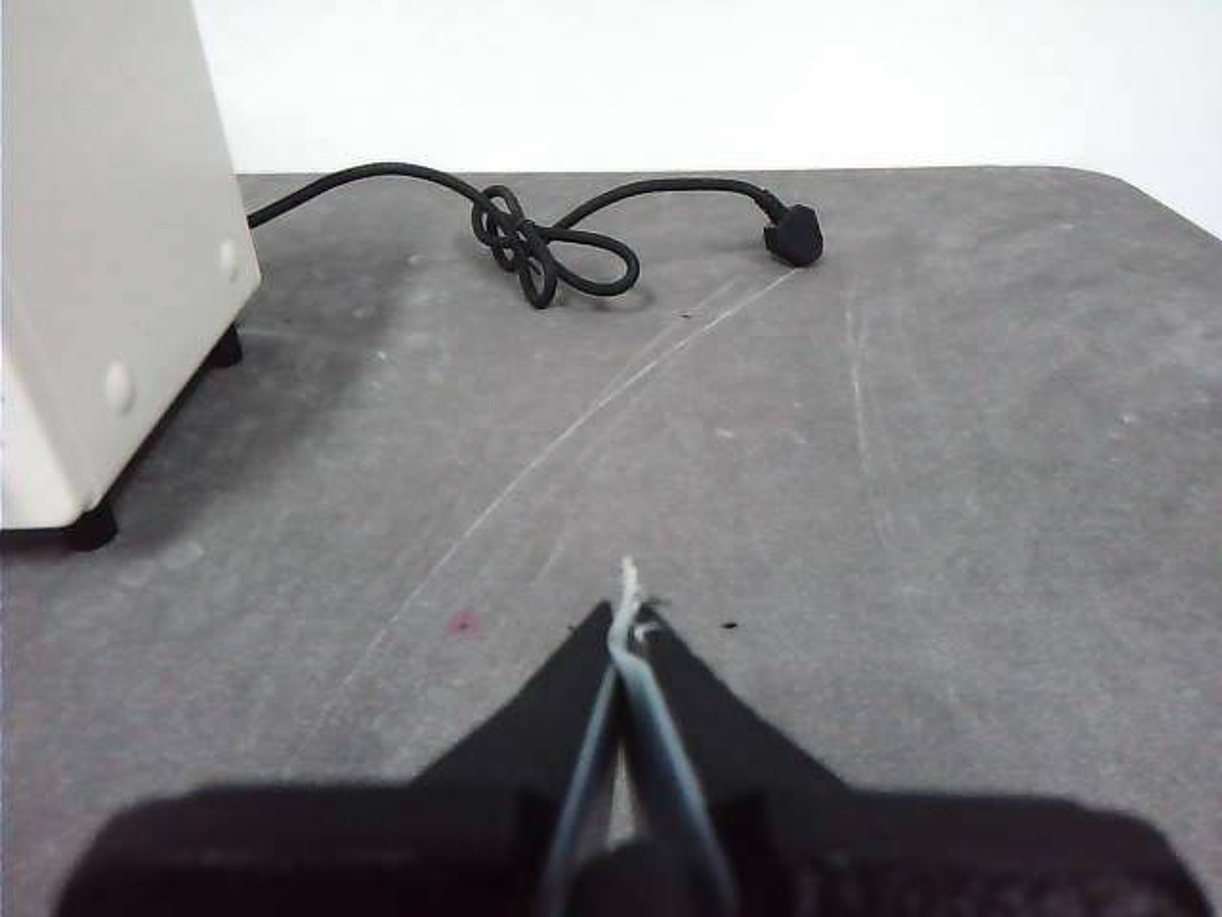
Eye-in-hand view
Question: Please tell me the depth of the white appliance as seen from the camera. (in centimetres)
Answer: About 31.6 cm

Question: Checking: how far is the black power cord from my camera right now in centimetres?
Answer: About 50.6 cm

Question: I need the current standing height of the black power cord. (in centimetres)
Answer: About 4.1 cm

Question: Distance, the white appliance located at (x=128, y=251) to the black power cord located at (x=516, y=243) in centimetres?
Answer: About 22.9 cm

